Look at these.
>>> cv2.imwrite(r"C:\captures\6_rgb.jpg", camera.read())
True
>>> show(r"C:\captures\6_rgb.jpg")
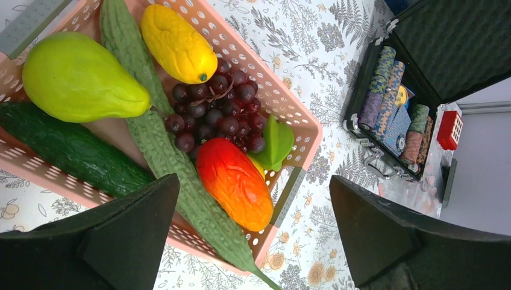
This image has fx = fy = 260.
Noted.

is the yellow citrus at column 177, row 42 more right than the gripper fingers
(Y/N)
N
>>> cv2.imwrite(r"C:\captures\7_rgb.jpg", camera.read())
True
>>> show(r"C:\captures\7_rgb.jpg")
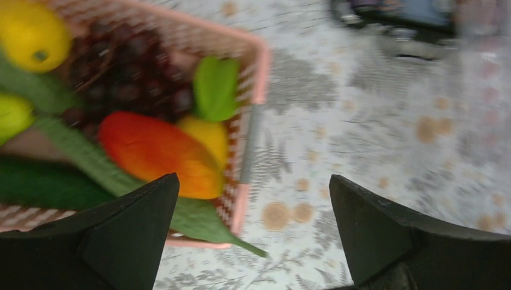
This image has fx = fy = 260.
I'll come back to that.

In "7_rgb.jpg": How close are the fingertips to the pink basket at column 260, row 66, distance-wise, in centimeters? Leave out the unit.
14.4
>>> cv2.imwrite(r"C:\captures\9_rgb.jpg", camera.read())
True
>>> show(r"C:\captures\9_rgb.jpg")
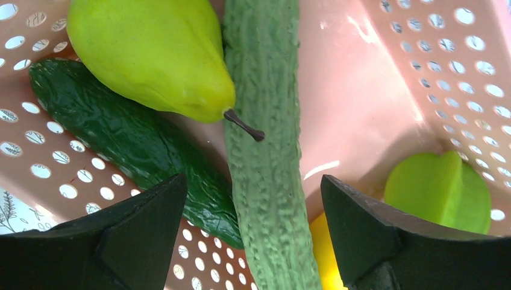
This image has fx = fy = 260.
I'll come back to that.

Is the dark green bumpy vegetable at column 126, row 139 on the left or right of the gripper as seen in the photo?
left
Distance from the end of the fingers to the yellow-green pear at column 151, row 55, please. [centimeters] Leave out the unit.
8.2
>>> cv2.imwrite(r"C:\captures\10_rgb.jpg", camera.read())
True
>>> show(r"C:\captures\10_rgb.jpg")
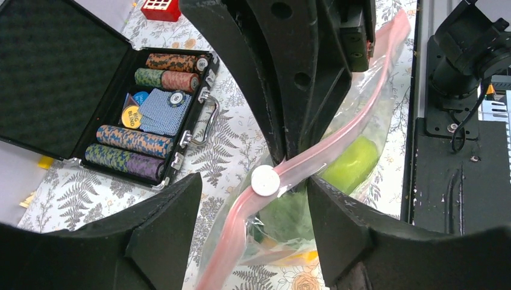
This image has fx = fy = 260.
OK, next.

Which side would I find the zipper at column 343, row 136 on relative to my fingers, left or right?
right
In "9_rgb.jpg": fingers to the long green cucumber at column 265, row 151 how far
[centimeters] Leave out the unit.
1.9
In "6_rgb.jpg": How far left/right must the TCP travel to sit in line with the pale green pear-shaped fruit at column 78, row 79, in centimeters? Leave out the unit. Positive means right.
-13.3
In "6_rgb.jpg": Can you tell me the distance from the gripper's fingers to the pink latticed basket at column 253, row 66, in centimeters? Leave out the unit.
18.3
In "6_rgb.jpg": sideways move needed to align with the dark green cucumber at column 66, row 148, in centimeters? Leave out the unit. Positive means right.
-16.5
